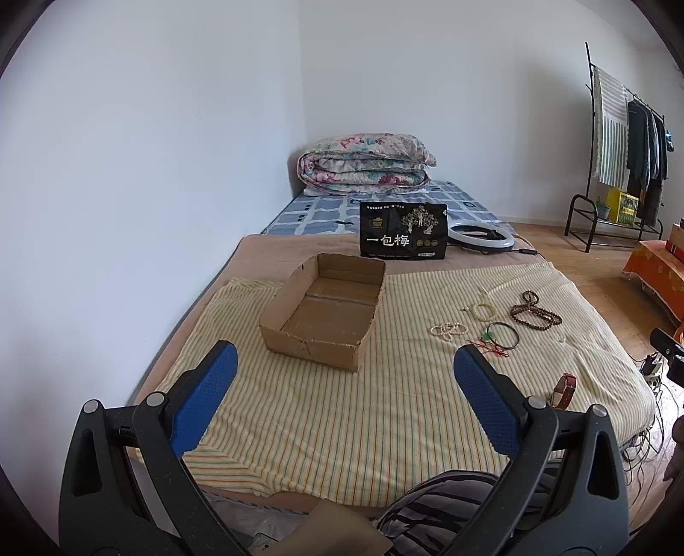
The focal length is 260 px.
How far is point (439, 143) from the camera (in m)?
1.636
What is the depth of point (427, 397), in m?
0.332
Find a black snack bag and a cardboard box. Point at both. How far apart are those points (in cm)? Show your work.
Black snack bag: at (393, 230), depth ≈ 67.3 cm
Cardboard box: at (319, 317), depth ≈ 49.3 cm
Offset in the image plane ≈ 25.9 cm
Depth offset = 67.3 - 49.3 = 18.0 cm
Distance = √(offset in the image plane² + depth offset²) = √(25.9² + 18.0²) = 31.5 cm
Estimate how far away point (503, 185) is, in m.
1.722
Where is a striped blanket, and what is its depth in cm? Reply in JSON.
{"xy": [357, 439], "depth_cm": 28.5}
